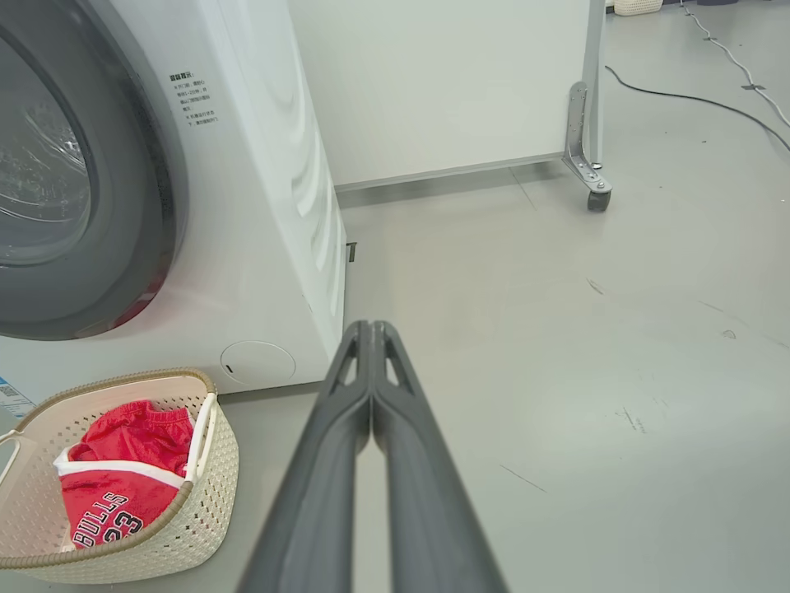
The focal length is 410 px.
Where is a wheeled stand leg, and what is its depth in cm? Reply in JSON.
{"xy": [575, 159], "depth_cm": 92.5}
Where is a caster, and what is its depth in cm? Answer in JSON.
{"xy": [597, 198], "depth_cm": 84.0}
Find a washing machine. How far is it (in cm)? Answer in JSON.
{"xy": [85, 215], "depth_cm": 43.3}
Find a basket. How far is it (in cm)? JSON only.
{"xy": [12, 532], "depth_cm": 45.1}
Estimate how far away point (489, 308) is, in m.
0.70
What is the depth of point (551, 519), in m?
0.43
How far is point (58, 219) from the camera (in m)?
0.46
